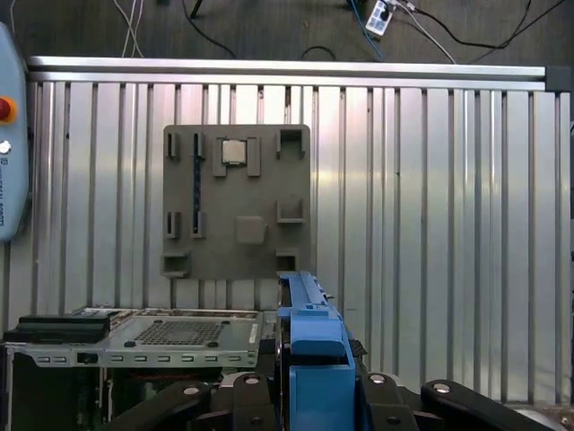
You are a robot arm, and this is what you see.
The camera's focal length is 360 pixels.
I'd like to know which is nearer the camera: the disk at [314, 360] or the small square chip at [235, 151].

The disk.

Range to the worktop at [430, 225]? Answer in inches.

20.2 in.

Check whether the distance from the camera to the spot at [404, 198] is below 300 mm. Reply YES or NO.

NO.

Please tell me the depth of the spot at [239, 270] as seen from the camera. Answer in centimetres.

50.2 cm.

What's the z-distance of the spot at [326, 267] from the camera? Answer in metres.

0.510 m.

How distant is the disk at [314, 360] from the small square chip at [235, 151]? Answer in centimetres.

40.9 cm.

